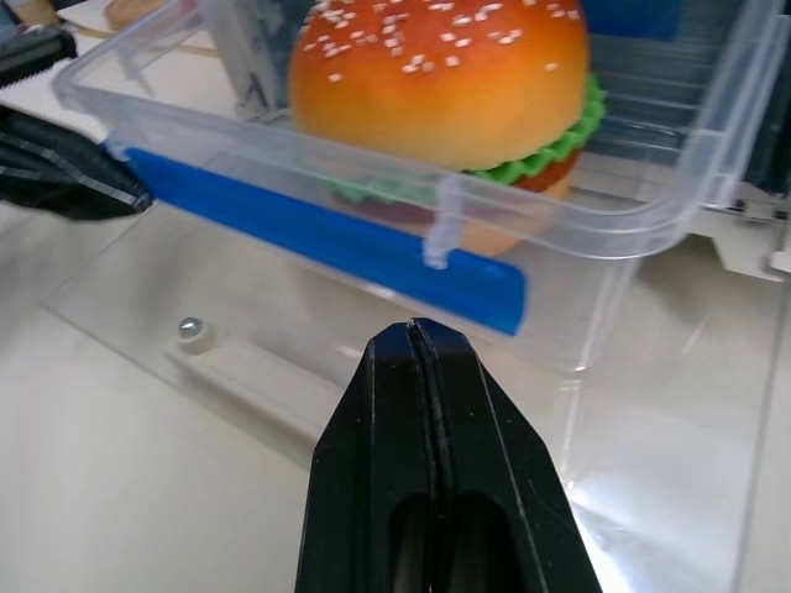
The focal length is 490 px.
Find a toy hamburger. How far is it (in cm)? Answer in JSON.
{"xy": [476, 87], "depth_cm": 13.1}
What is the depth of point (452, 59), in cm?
13.1
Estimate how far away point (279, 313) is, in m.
0.210
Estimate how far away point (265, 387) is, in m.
0.185
